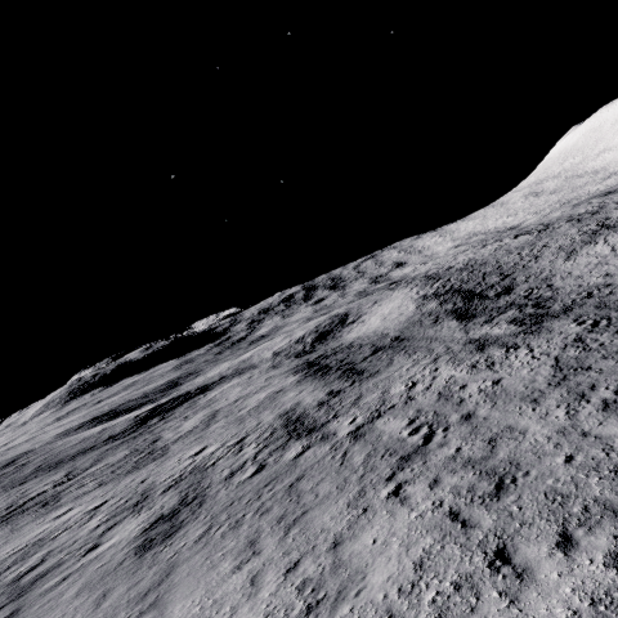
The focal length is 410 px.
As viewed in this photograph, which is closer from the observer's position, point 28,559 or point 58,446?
point 28,559

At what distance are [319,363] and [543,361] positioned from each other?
75.1ft

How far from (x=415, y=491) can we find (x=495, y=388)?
707 centimetres

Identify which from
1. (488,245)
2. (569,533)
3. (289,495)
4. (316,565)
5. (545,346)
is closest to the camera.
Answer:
(569,533)

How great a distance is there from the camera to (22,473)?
40.1 metres

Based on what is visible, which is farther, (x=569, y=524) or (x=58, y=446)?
(x=58, y=446)

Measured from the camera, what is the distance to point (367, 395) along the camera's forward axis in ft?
71.7

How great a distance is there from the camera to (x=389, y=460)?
12986 millimetres

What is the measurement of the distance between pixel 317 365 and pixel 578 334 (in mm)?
22689

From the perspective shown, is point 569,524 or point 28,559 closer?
point 569,524

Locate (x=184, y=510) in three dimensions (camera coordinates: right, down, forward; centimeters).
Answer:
(-493, 812, 1630)

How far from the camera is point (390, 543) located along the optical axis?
8483mm

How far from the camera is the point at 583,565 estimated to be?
5.78 metres

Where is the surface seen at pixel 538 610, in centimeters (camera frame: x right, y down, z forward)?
(325, 429, 534)

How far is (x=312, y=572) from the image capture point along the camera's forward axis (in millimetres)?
8691

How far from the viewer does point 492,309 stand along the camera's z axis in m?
32.9

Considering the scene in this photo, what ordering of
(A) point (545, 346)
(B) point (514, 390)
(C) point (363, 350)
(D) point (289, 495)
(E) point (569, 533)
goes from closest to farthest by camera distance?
1. (E) point (569, 533)
2. (D) point (289, 495)
3. (B) point (514, 390)
4. (A) point (545, 346)
5. (C) point (363, 350)

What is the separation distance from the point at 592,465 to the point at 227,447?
18.8 m

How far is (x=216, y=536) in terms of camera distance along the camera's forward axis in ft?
42.0

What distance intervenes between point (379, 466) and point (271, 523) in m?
3.74

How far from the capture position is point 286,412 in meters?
25.2

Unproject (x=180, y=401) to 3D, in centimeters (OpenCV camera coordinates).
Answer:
(-1507, 1116, 4935)

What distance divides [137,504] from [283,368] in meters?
23.6
